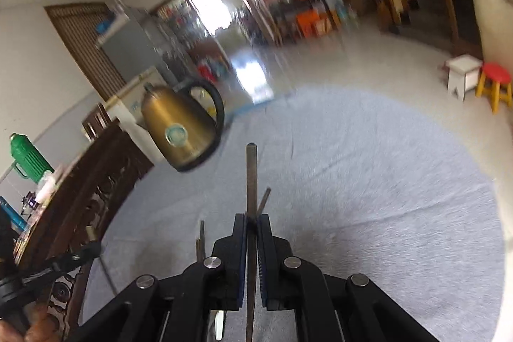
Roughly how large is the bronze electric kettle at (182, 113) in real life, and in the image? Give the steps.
Real size ≈ 21.3 cm
Opposite edges: (179, 84), (190, 169)
Apparent size = sqrt((190 - 179)^2 + (169 - 84)^2) = 86 px
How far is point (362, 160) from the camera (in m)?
0.307
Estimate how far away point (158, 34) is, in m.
2.686
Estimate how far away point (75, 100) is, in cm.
163.3
